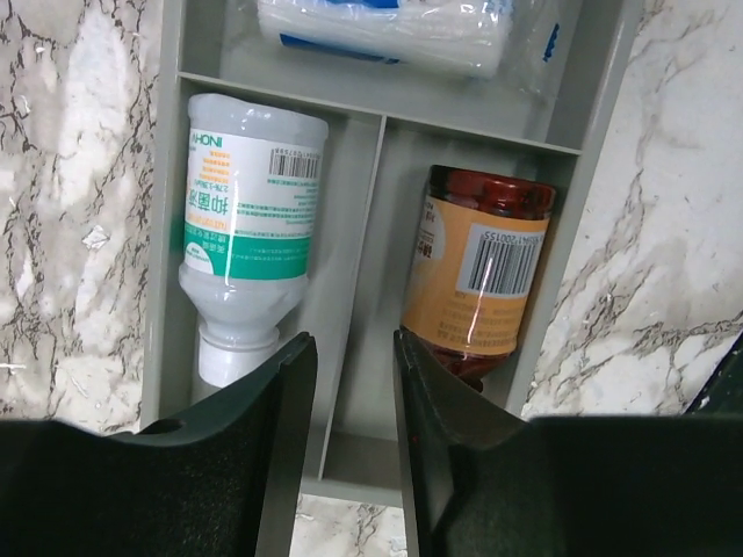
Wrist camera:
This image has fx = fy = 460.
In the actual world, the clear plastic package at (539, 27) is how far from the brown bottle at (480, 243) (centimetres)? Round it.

9 centimetres

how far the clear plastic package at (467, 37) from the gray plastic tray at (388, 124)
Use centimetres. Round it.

4 centimetres

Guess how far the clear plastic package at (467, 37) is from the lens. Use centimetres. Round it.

14 centimetres

